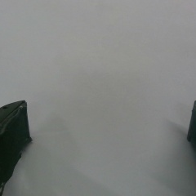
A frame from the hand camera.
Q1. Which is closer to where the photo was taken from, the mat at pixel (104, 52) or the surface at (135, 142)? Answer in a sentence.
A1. For the mat at pixel (104, 52) versus the surface at (135, 142), closer to the camera is the surface at (135, 142).

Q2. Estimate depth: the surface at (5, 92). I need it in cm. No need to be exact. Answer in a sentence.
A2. The estimated depth of the surface at (5, 92) from the camera is 12 cm.

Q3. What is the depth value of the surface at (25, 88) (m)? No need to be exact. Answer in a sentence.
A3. From where the picture was taken, the surface at (25, 88) is about 0.12 m away.

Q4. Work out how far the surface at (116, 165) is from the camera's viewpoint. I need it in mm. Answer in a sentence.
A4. The camera sees the surface at (116, 165) at a depth of 97 mm.

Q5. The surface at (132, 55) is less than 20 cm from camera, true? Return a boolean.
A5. true

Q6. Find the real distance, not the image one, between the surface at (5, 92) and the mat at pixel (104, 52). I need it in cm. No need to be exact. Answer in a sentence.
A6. The real-world distance between the surface at (5, 92) and the mat at pixel (104, 52) is approximately 8 cm.

